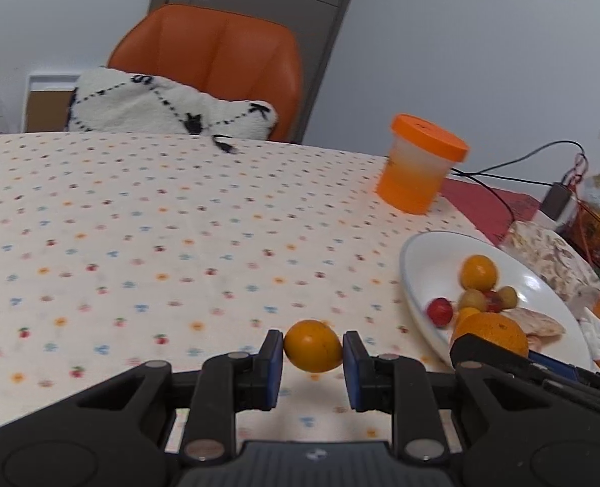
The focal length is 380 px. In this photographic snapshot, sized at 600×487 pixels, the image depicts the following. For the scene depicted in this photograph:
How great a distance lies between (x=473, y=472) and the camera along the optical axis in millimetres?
49

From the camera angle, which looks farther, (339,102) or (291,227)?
(339,102)

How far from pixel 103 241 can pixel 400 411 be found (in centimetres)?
25.8

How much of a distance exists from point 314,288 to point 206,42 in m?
0.778

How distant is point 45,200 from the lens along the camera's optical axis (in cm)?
27.7

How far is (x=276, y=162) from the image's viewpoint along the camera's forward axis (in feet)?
1.541

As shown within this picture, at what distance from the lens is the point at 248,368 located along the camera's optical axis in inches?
4.23

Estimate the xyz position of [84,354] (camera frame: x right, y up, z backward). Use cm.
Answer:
(-12.4, -6.2, -18.3)

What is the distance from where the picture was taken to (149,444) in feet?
0.188

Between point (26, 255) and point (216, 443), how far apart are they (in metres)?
0.246

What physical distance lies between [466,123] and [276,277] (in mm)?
1003

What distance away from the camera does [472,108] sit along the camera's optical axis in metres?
1.014

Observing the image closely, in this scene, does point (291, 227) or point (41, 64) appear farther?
point (41, 64)

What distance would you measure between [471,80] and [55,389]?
1.221m

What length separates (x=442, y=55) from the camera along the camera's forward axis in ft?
3.578

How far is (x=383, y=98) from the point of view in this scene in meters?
1.373

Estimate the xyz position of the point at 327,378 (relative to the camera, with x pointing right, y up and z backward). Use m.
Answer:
(0.016, -0.084, -0.223)

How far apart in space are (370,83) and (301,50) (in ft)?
1.388

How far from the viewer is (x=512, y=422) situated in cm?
5.9

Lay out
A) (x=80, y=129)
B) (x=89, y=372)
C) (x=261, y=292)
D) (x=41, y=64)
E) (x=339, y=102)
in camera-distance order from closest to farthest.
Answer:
(x=89, y=372) < (x=261, y=292) < (x=80, y=129) < (x=41, y=64) < (x=339, y=102)

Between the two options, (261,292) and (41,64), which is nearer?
(261,292)

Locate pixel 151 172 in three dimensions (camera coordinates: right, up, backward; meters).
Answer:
(-0.154, 0.073, -0.364)

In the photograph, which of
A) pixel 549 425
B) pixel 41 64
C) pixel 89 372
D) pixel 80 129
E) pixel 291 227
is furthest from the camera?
pixel 41 64
